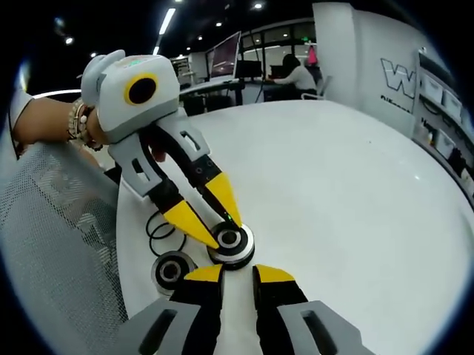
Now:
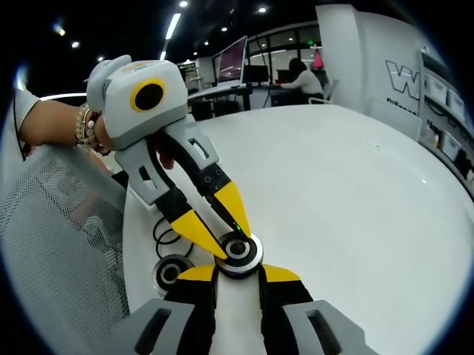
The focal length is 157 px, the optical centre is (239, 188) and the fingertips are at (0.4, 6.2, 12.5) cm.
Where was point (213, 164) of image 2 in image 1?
[204, 156]
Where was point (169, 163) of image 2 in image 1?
[161, 156]
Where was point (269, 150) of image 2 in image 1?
[261, 144]
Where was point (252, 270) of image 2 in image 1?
[243, 259]
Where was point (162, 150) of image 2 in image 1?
[154, 143]
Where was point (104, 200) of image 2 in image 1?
[97, 197]
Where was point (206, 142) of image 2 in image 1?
[197, 134]
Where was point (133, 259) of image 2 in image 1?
[127, 255]
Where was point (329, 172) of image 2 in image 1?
[321, 167]
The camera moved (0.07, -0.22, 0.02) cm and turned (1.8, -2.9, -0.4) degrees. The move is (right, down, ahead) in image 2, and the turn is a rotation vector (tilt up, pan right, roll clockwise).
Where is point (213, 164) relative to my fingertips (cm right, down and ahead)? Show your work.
Same point in image 1: (204, 156)
Lens distortion: small
With the camera's turn undone = (204, 156) rotated by (-1.8, 2.9, 0.4) degrees = (213, 161)
Parallax in y = 161 - 164 = -3 px, too small to triangulate
Estimated depth ≈ 13.2 cm
Right of the camera = (x - centre x) · depth / focal length = (213 - 239) · 13.2 / 157 = -2.2 cm
Down from the camera = (y - centre y) · depth / focal length = (164 - 188) · 13.2 / 157 = -2.0 cm
Offset = (right, down, depth) - fingertips = (-2.2, -2.0, 13.2) - (0.4, 6.2, 12.5) = (-2.6, -8.2, 0.7) cm
If I closed now, would that point be between the fingertips? no
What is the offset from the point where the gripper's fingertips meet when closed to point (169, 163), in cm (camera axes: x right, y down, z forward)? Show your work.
Same point in image 1: (161, 156)
Lens distortion: small
With the camera's turn undone = (161, 156) rotated by (-1.8, 2.9, 0.4) degrees = (171, 161)
Parallax in x = 171 - 169 = 2 px, too small to triangulate
Estimated depth ≈ 16.0 cm
Right of the camera ≈ -7.8 cm
Down from the camera ≈ -2.8 cm
Offset = (right, down, depth) - fingertips = (-7.8, -2.8, 16.0) - (0.4, 6.2, 12.5) = (-8.2, -9.0, 3.5) cm
If I closed now, would that point be between the fingertips? no
